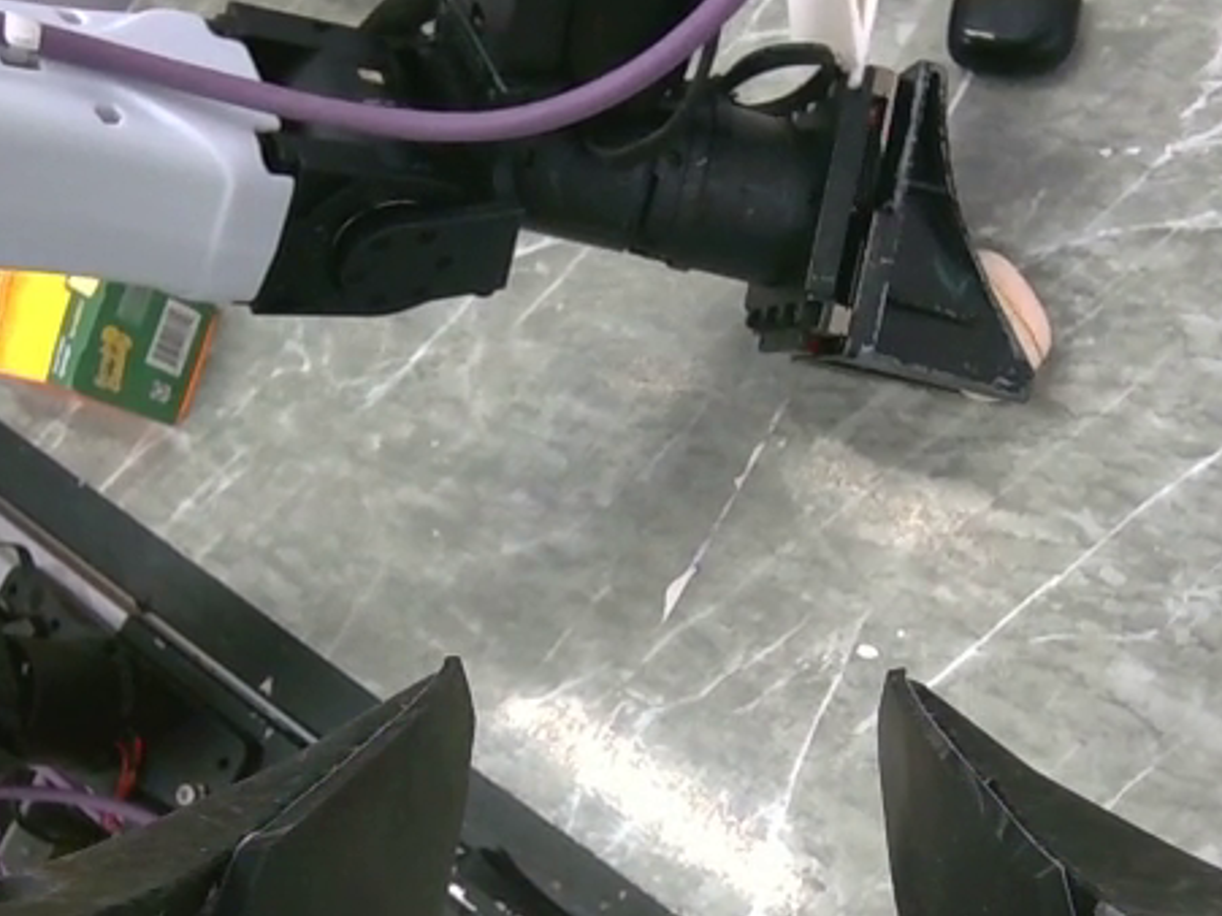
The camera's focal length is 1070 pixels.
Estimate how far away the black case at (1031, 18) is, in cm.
42.8
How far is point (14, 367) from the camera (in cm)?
52.7
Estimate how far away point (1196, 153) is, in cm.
42.3
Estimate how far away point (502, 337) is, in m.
0.515
